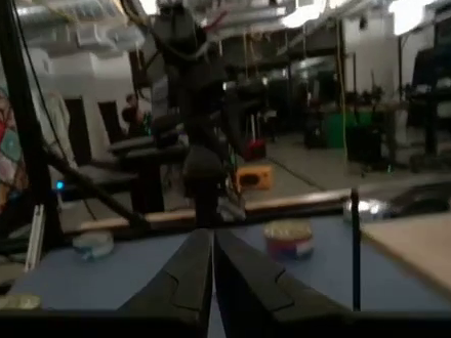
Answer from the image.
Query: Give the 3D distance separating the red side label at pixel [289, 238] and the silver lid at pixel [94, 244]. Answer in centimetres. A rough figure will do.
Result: 38 centimetres
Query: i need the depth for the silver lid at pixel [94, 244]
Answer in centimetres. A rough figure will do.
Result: 68 centimetres
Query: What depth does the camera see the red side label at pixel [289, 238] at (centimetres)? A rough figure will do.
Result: 55 centimetres
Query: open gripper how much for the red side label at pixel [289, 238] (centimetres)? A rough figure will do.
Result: 8 centimetres
